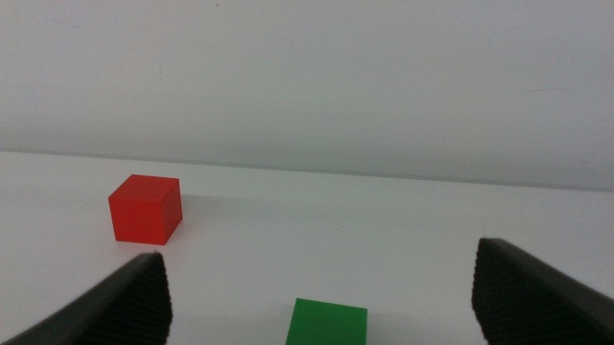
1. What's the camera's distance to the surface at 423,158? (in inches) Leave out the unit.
25.3
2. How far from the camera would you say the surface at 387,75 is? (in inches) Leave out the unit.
23.2
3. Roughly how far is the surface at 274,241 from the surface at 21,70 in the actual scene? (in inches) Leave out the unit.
18.4
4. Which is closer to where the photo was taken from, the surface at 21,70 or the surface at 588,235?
surface at 588,235
